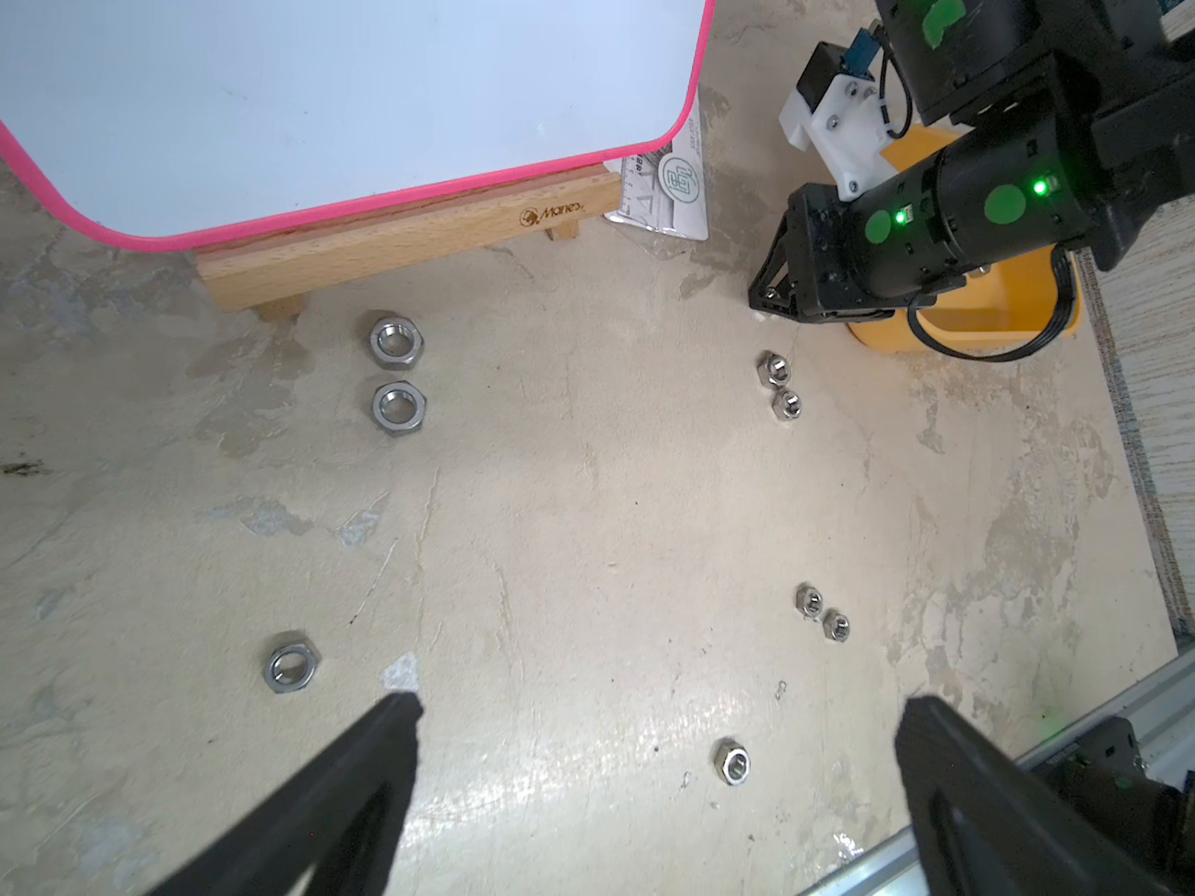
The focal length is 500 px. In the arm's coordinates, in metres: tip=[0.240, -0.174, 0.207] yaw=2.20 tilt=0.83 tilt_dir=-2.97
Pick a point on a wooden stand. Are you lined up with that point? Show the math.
Wooden stand: at (408, 231)
Going straight down, the gripper lands at: (513, 629)
Gap right in the image ~ -0.065 m
Gap up in the image ~ 0.161 m
Image right, in the arm's axes = (cos(yaw), sin(yaw)) = (cos(2.20), sin(2.20)) = (-0.589, 0.808)
Image up, in the arm's axes = (-sin(yaw), cos(yaw)) = (-0.808, -0.589)
Move = gap right * image right + gap up * image up = -0.065 * (-0.589, 0.808) + 0.161 * (-0.808, -0.589) = (-0.092, -0.147) m
Target = tip + move = (0.240, -0.174) + (-0.092, -0.147) = (0.148, -0.321) m
Distance to move = sqrt((-0.092)**2 + (-0.147)**2) = 0.173 m
Lined up (within 0.02 m)? 0.173 >= 0.02, so no
